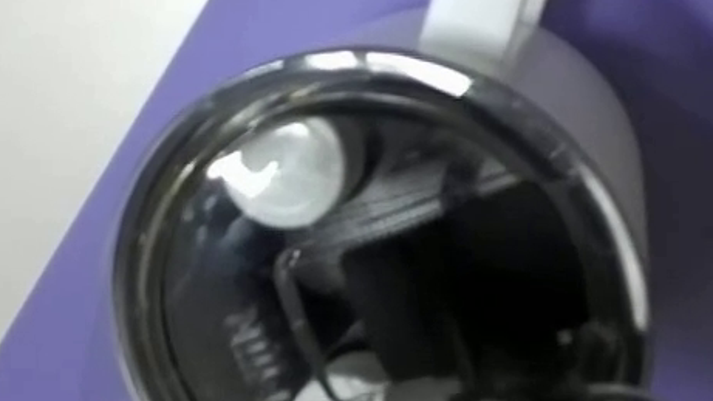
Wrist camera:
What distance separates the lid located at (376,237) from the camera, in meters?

The depth is 0.181 meters.

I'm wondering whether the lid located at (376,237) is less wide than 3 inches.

Yep.

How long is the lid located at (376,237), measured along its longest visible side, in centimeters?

My estimate is 8.0 centimeters.

